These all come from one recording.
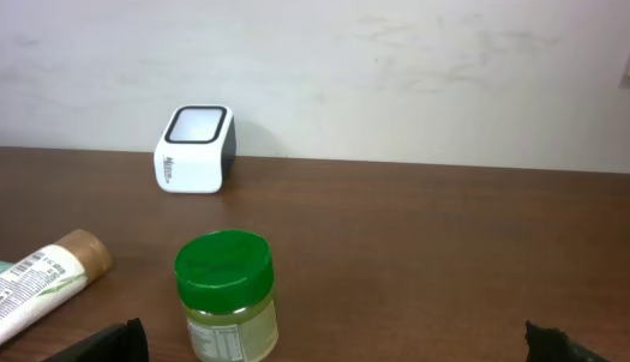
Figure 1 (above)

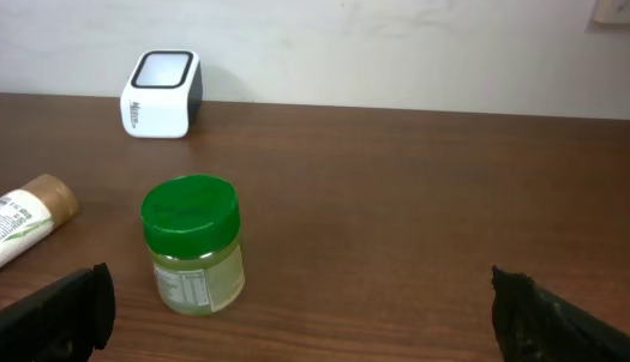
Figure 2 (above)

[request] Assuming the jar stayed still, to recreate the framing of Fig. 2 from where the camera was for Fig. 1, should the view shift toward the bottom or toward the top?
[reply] toward the bottom
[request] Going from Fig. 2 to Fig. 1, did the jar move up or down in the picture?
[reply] down
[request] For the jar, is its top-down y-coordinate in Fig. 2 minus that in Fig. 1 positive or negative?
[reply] negative
